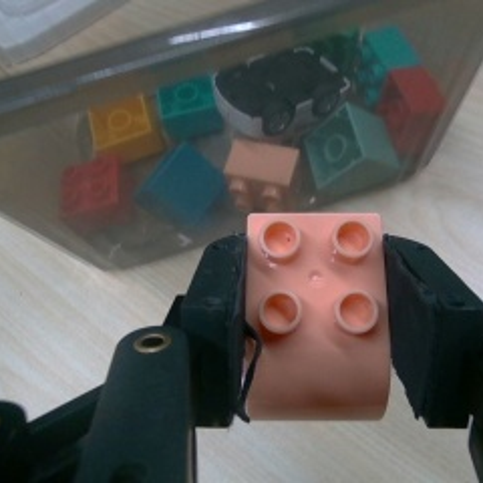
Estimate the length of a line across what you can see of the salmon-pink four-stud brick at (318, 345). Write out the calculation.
Actual span ~ 4.6 cm
Edges: (318, 214), (318, 419)
Span in the image = 419 - 214 = 205 px
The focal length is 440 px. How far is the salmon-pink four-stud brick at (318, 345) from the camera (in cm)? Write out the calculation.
Distance = focal length * actual span / span in the image = 440 * 4.6 / 205 = 9.9 cm
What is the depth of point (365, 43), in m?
0.130
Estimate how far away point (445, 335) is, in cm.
7.2
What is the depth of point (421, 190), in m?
0.228
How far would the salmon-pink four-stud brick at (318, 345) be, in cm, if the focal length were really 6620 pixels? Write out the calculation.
Distance = focal length * actual span / span in the image = 6620 * 4.6 / 205 = 148.5 cm
